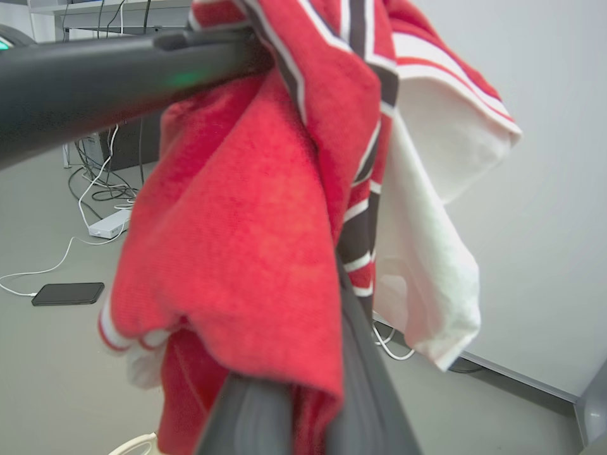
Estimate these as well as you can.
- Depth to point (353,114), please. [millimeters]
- 67 mm
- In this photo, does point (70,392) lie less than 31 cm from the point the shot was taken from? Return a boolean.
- False
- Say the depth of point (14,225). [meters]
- 1.165 m
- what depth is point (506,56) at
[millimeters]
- 452 mm
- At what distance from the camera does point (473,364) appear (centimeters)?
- 71.8 cm
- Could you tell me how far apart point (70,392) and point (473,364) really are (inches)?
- 34.3 in
